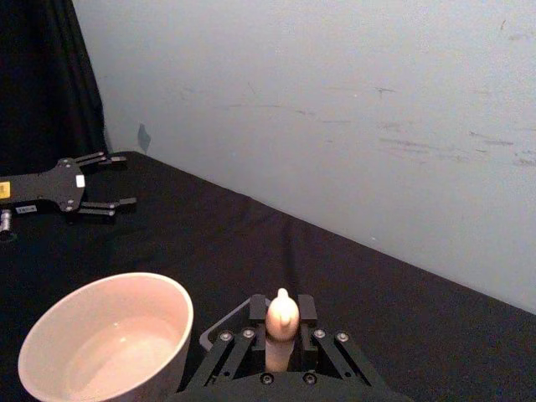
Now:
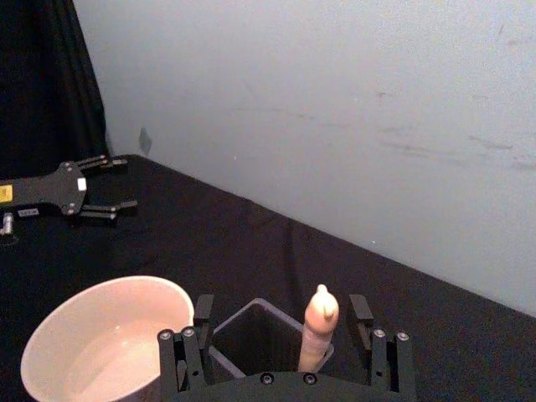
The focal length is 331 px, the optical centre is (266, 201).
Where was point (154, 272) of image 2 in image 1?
[152, 269]
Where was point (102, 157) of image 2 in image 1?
[101, 154]
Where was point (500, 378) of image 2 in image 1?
[500, 374]
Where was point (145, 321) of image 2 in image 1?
[143, 318]
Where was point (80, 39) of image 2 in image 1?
[78, 35]
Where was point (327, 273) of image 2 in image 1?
[325, 270]
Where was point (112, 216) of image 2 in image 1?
[111, 213]
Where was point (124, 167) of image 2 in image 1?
[122, 164]
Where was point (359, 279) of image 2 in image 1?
[359, 276]
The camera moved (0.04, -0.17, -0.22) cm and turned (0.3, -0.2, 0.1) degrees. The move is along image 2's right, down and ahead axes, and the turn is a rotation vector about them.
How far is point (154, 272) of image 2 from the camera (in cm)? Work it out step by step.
Match in image 1: (152, 269)
Lens distortion: small
Without the rotation = (152, 269) rotated by (-0.3, 0.2, -0.1) degrees = (153, 271)
Parallax in x = 153 - 154 = -1 px, too small to triangulate
Depth ≈ 44.7 cm
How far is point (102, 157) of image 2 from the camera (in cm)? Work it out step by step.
Match in image 1: (101, 154)
Lens distortion: small
Without the rotation = (101, 154) rotated by (-0.3, 0.2, -0.1) degrees = (102, 156)
Parallax in y = 156 - 157 = -1 px, too small to triangulate
Depth ≈ 42.9 cm
